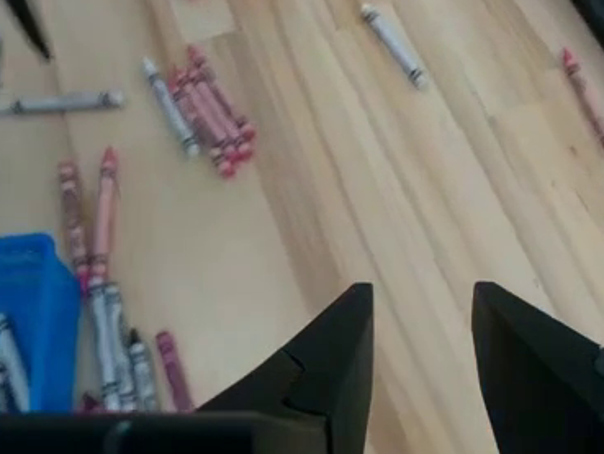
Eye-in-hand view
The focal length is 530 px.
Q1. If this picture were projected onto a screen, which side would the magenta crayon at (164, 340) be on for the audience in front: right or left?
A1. left

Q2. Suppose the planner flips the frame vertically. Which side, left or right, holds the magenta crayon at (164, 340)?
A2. left

